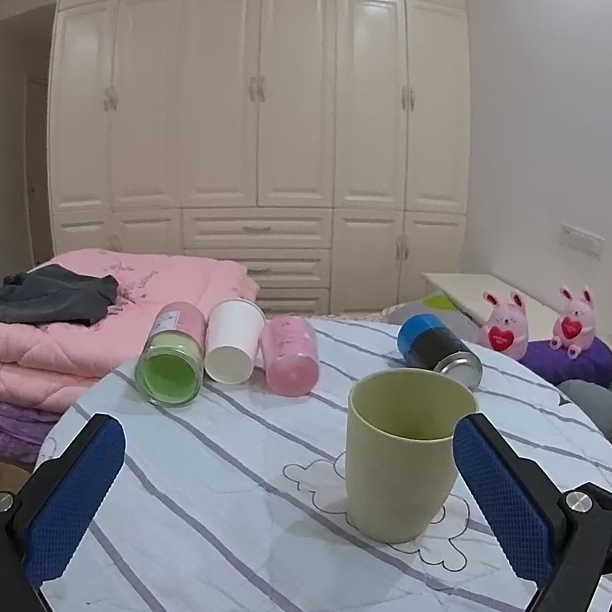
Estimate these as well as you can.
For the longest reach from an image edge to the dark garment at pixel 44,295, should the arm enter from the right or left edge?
right
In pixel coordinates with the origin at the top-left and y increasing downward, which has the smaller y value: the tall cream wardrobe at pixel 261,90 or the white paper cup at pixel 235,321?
the tall cream wardrobe
